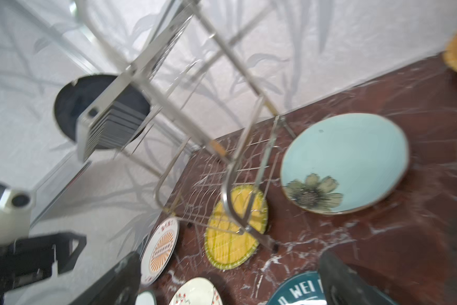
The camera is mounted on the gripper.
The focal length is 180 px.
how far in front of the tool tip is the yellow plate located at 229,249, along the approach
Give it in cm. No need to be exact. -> 19 cm.
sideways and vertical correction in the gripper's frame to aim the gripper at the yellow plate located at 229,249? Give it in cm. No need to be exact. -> Right 1 cm / down 24 cm.
